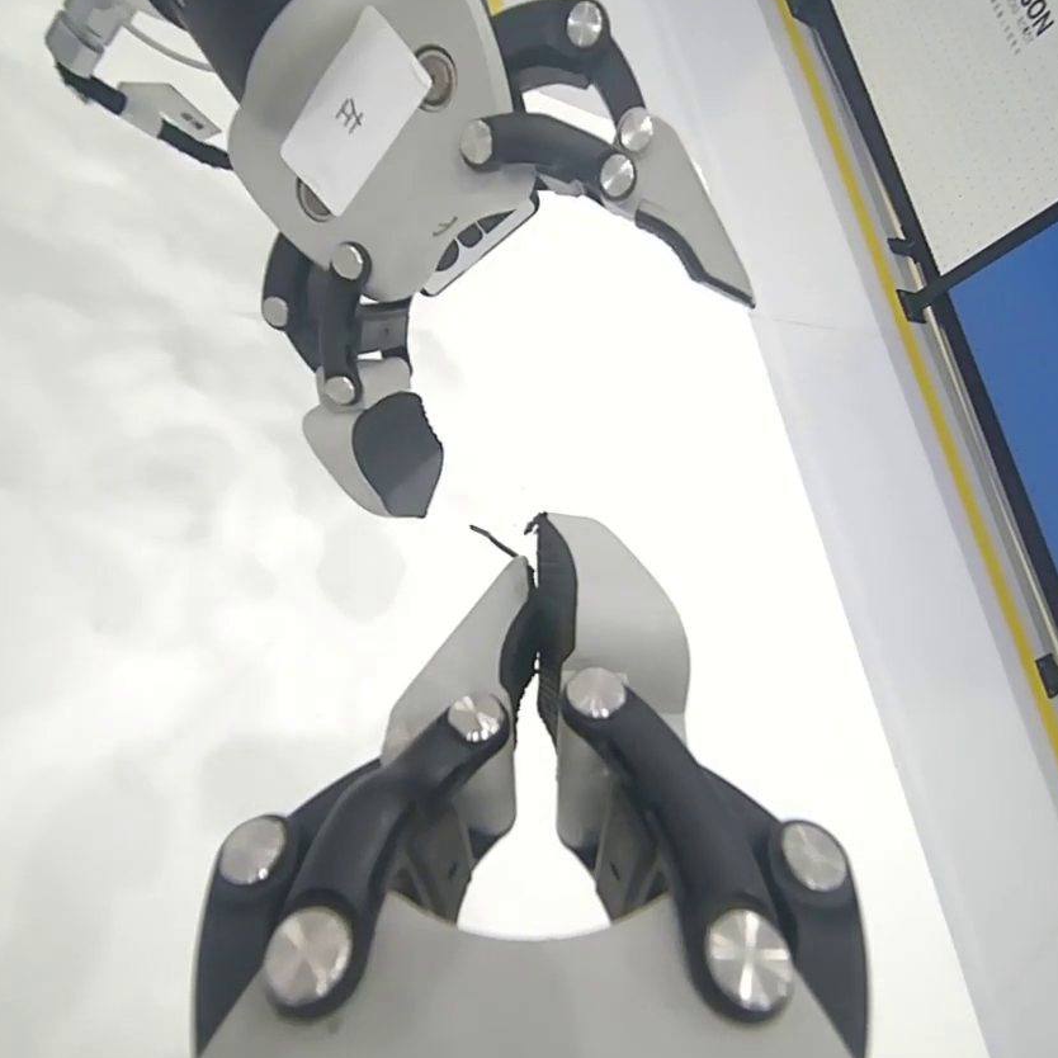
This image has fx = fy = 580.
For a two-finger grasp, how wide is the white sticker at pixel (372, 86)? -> 2.1 centimetres
